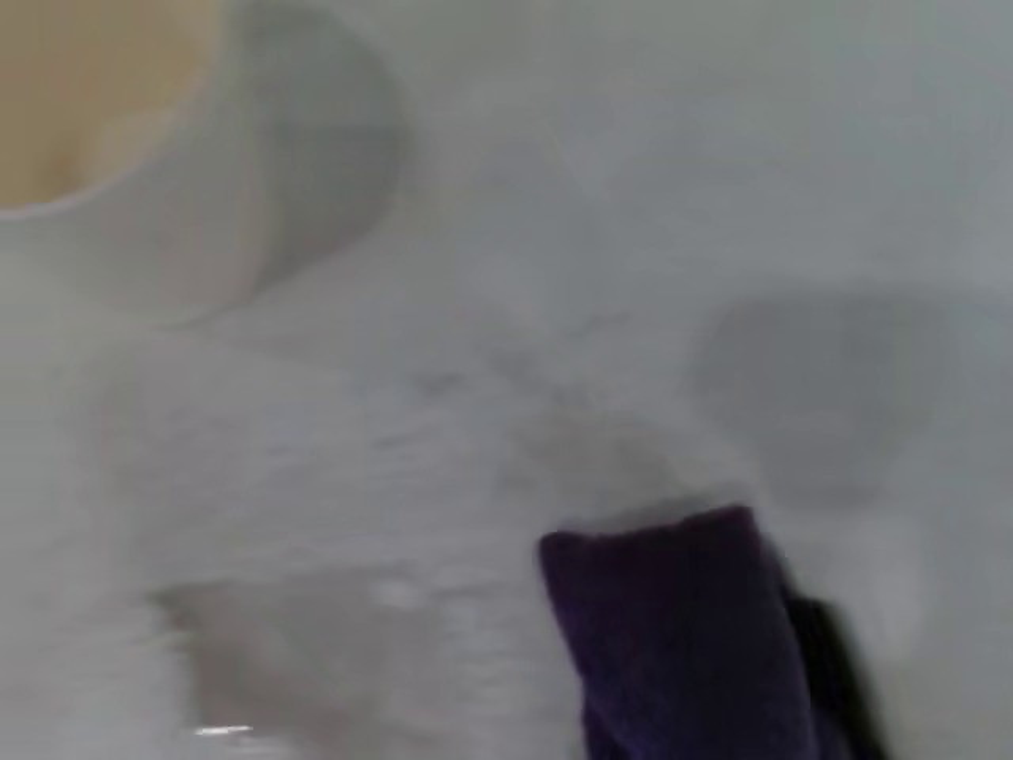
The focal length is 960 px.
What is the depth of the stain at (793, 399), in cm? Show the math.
Physical span ≈ 5.8 cm
Edges: (695, 399), (934, 399)
Span in pixels = 934 − 695 = 239 px
Distance = focal length × physical span / span in pixels = 960 × 5.8 / 239 = 23.3 cm
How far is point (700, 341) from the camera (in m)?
0.235
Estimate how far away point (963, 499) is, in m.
0.225
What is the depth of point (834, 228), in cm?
23.6
